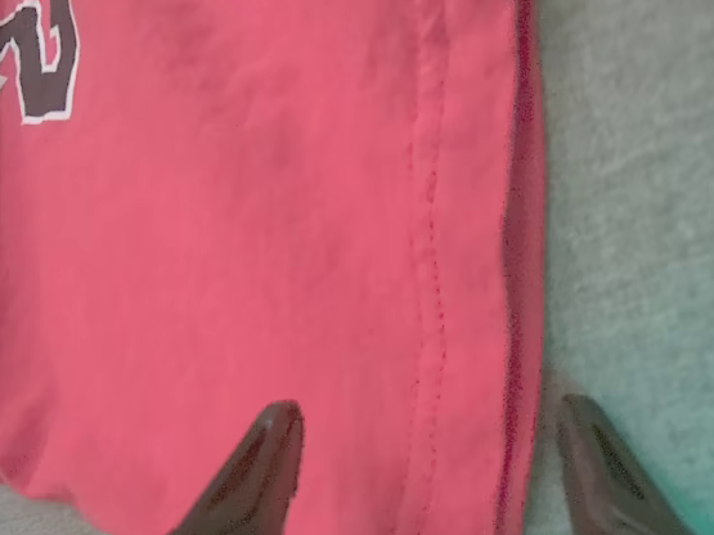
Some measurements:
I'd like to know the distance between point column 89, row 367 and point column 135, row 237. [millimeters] 41
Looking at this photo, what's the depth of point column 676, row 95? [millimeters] 93
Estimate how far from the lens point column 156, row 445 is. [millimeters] 164
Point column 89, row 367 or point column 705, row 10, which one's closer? point column 705, row 10
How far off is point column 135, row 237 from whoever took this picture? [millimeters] 177
